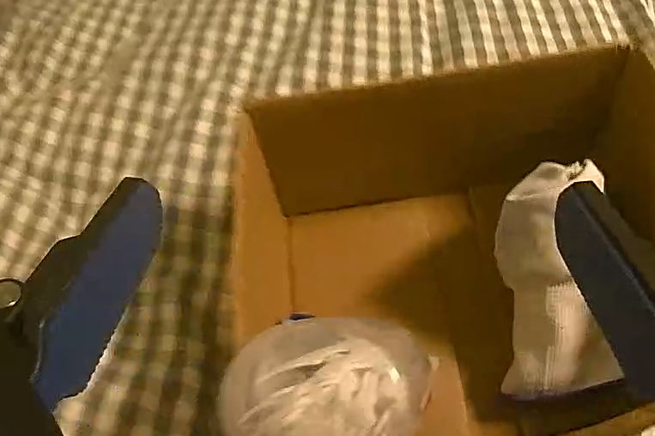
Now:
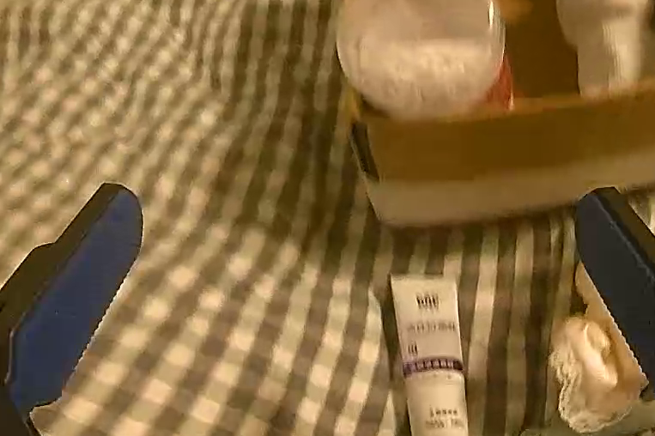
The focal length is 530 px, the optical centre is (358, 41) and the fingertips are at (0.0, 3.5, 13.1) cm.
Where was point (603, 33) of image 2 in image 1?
[547, 300]
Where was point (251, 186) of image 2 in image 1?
out of view
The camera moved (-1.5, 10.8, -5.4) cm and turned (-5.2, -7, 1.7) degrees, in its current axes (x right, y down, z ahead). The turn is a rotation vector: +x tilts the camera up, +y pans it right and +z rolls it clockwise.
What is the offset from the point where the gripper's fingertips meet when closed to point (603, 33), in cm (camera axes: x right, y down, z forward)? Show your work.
In image 1: (547, 300)
Lens distortion: too large to triangulate
Depth by eye: about 27.7 cm
Right of the camera: about 13.9 cm
Down from the camera: about -0.5 cm
From the fingertips = (right, down, depth) - fingertips = (13.9, -0.5, 27.7) - (0.0, 3.5, 13.1) = (13.9, -4.0, 14.6) cm
Between the fingers? no
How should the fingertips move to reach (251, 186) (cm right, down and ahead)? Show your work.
In image 1: out of view, so can't triangulate
Depth by eye: about 27.2 cm
Right of the camera: about -5.7 cm
Down from the camera: about 7.8 cm
From the fingertips = (right, down, depth) - fingertips = (-5.7, 7.8, 27.2) - (0.0, 3.5, 13.1) = (-5.7, 4.3, 14.1) cm
Between the fingers? no
